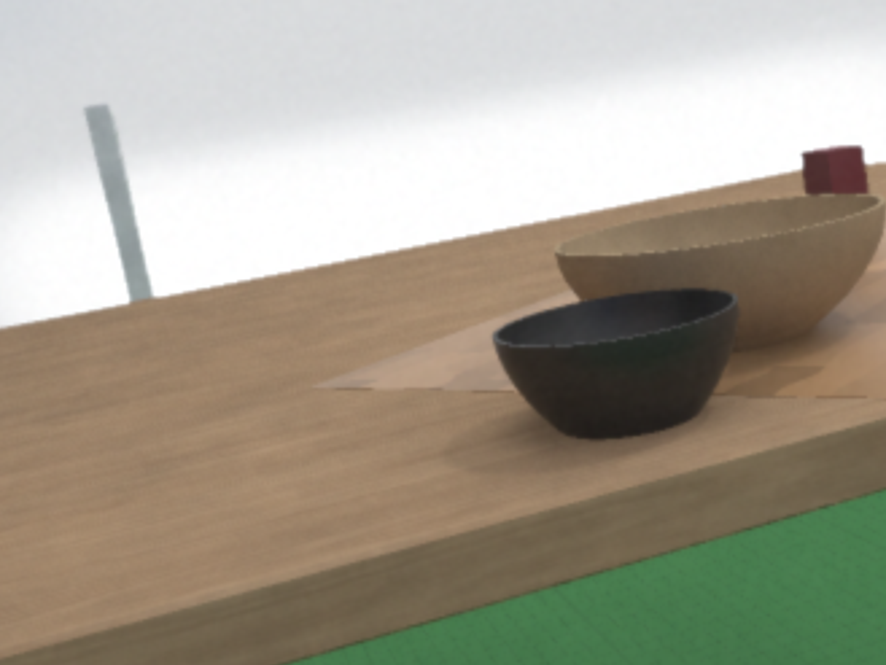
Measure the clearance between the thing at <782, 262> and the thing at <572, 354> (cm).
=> 1.0
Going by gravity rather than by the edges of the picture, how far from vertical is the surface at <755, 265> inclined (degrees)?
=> 17
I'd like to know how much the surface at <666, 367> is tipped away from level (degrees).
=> 71
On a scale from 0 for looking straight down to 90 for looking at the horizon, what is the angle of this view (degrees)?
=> 80
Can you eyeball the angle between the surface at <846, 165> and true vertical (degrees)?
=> 0
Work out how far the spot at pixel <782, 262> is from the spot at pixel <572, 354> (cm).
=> 13.2
